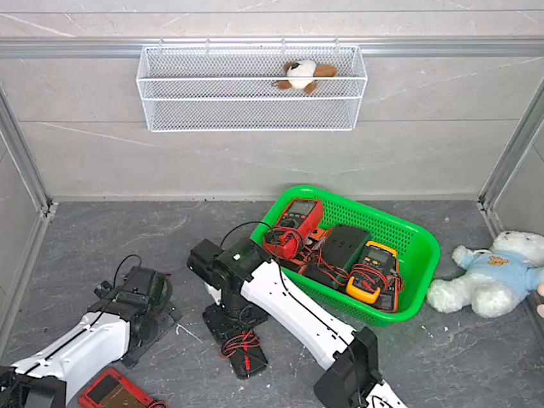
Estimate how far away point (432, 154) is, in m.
1.164
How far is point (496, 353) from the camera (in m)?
0.962
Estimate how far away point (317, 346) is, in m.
0.687
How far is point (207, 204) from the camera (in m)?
1.218
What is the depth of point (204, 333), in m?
0.982
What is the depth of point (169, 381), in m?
0.917
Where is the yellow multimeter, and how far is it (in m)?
(376, 280), 0.957 m
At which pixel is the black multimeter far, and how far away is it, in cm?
(342, 245), 103.4 cm
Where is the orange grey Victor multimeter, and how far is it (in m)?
(391, 287), 0.996 m
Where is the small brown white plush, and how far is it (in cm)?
(299, 74), 88.2 cm
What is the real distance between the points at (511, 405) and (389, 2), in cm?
79.4
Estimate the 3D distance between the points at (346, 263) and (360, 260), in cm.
3.2
